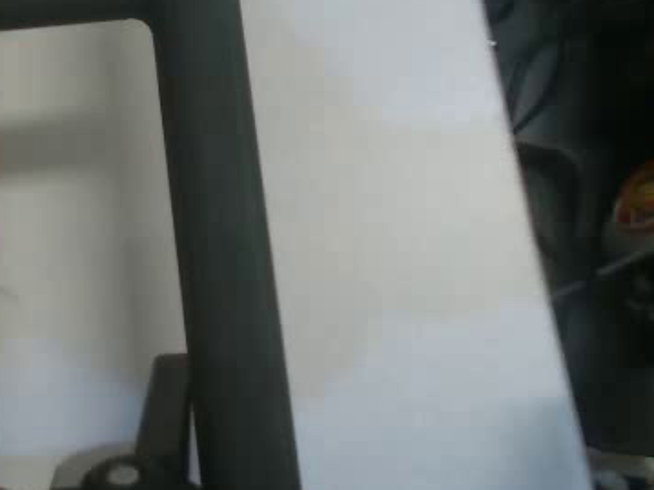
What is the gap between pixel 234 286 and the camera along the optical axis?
0.515 ft

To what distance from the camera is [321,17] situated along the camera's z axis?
10.12 inches

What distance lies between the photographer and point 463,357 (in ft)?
0.81

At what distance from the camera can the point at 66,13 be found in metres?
0.17

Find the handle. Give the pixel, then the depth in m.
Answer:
(210, 173), 0.158 m

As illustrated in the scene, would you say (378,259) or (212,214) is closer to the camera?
(212,214)

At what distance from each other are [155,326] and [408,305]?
5.6 centimetres

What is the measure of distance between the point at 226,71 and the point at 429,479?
4.59 inches

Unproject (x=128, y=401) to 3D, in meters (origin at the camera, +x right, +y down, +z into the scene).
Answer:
(-0.043, 0.034, 0.235)

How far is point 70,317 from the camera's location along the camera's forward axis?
0.24m

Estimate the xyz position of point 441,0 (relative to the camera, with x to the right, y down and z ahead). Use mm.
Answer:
(27, -58, 262)

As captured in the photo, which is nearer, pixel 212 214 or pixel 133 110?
pixel 212 214

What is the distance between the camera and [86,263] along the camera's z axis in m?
0.24

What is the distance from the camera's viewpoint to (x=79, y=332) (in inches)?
9.31

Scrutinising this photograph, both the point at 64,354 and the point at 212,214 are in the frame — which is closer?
the point at 212,214

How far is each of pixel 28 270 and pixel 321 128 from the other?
7.3 centimetres

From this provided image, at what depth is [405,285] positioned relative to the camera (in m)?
0.25

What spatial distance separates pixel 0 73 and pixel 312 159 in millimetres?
74
